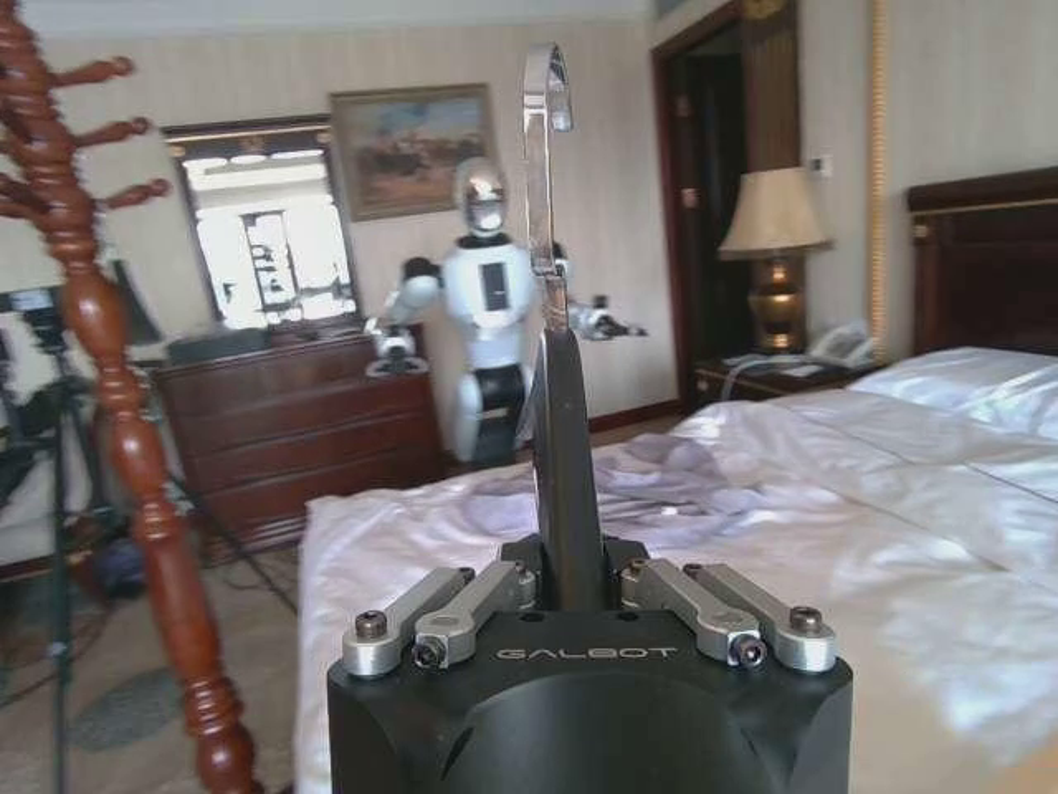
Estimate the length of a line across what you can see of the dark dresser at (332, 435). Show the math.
Real size ≈ 113.7 cm
Endpoints: (182, 464), (436, 416)
Size in the image = √((436 - 182)² + (464 - 416)²) = 258 px
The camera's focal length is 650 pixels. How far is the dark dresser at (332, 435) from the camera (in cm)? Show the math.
Distance = focal length · real size / size in the image = 650 · 113.7 / 258 = 286.5 cm
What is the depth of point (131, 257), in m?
3.020
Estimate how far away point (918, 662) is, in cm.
82.6
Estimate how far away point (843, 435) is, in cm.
151.3
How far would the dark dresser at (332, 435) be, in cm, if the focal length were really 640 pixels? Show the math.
Distance = focal length · real size / size in the image = 640 · 113.7 / 258 = 282.0 cm
